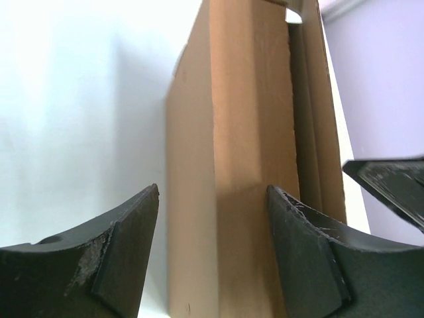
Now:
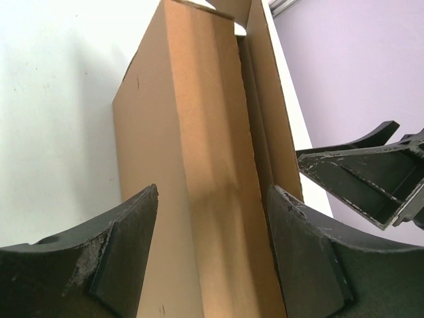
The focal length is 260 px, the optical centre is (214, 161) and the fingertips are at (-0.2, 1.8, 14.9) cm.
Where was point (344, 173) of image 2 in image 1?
[419, 187]
